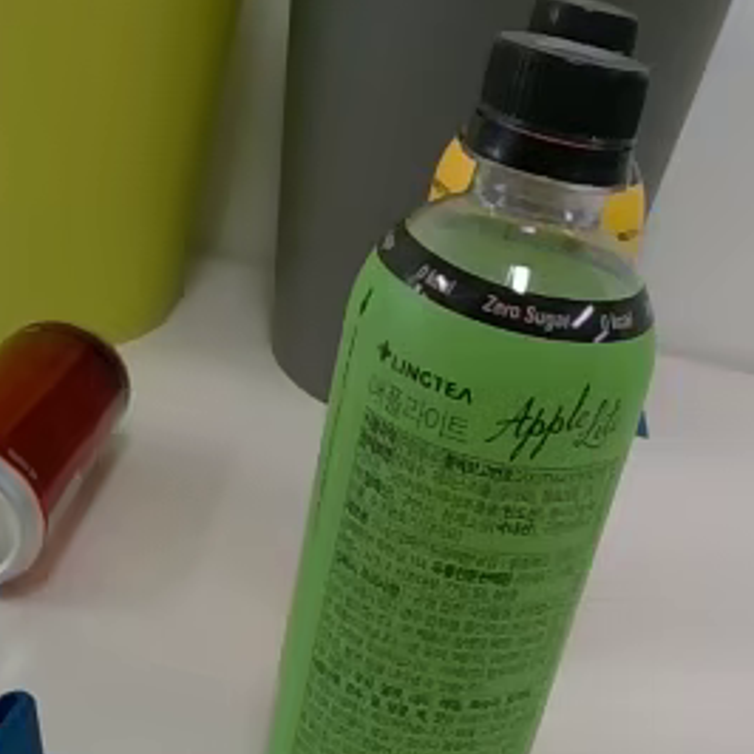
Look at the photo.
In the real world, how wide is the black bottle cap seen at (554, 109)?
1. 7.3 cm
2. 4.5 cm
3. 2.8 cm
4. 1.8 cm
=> 3. 2.8 cm
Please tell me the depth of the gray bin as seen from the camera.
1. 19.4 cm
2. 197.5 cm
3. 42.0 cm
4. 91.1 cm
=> 3. 42.0 cm
